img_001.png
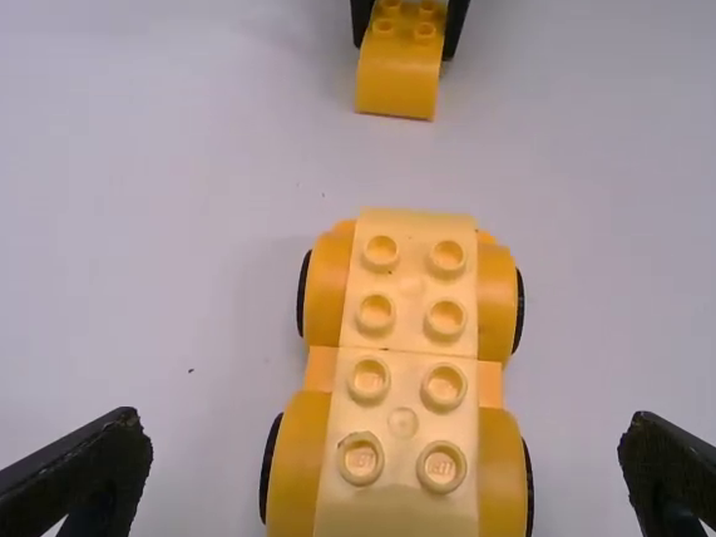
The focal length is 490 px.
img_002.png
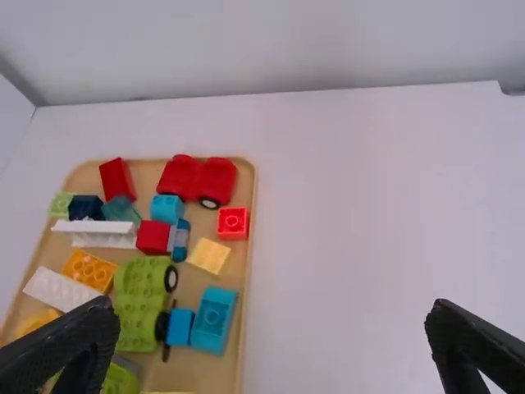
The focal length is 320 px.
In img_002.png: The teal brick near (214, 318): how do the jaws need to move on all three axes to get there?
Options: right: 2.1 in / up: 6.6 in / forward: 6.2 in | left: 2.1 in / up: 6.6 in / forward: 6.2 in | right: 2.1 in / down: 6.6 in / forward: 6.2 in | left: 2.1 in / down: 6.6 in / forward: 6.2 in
left: 2.1 in / down: 6.6 in / forward: 6.2 in
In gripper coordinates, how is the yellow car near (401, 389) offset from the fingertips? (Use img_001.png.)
Right: 0.2 in / up: 0.0 in / forward: 0.5 in.
